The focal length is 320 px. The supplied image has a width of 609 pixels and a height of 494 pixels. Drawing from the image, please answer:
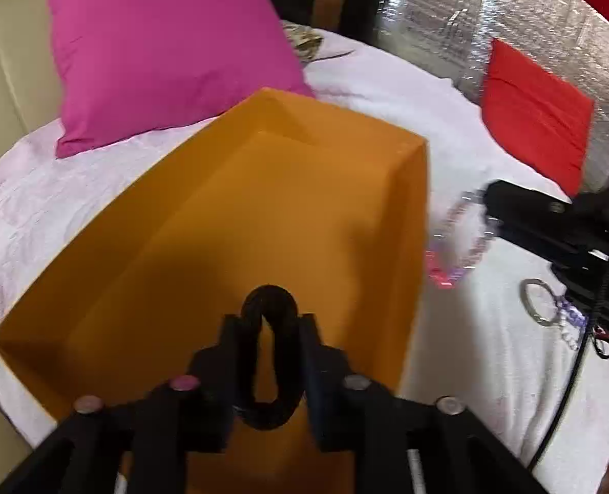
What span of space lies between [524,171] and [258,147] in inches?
22.83

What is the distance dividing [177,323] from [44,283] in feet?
0.30

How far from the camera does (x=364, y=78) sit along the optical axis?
54.0 cm

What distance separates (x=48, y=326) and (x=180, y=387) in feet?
0.47

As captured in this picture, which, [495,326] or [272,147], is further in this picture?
[272,147]

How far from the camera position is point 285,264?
0.24 meters

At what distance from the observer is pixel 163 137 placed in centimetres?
33.5

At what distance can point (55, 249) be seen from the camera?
20.8 cm

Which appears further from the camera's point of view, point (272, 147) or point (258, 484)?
point (272, 147)

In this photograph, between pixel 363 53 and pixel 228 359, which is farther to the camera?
pixel 363 53

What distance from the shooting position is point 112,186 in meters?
0.27

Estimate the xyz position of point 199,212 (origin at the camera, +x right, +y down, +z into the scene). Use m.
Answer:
(-0.091, -0.030, 0.262)

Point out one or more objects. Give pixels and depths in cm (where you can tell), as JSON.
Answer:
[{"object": "red cushion", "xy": [533, 112]}, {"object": "magenta cushion", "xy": [164, 41], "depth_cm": 28.8}, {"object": "silver bangle", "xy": [536, 301]}, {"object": "black hair band", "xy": [269, 409]}, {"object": "bracelet", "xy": [459, 250]}, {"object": "open orange box", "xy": [246, 220], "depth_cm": 26.7}]

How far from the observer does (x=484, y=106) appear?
70.8 centimetres

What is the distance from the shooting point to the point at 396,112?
0.53 meters

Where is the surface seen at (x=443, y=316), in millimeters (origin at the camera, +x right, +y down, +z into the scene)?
(119, 58, 245)

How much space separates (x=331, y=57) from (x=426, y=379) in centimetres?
57.3

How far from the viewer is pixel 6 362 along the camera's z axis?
94mm
